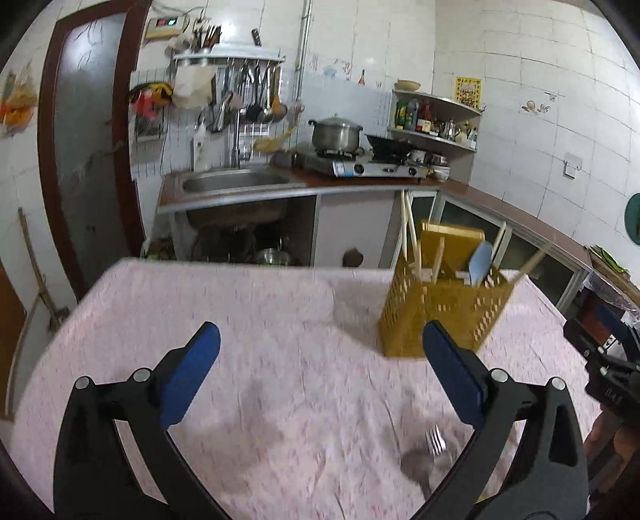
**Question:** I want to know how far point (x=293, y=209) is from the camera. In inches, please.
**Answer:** About 45.7 in from the camera.

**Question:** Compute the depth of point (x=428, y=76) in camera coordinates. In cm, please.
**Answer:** Roughly 164.3 cm from the viewpoint.

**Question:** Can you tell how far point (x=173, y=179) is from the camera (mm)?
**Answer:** 967 mm.

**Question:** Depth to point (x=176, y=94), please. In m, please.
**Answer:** Looks like 0.782 m.

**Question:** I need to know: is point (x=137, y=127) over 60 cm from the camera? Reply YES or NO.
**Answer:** YES

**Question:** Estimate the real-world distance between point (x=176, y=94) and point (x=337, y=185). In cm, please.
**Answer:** 85.2 cm

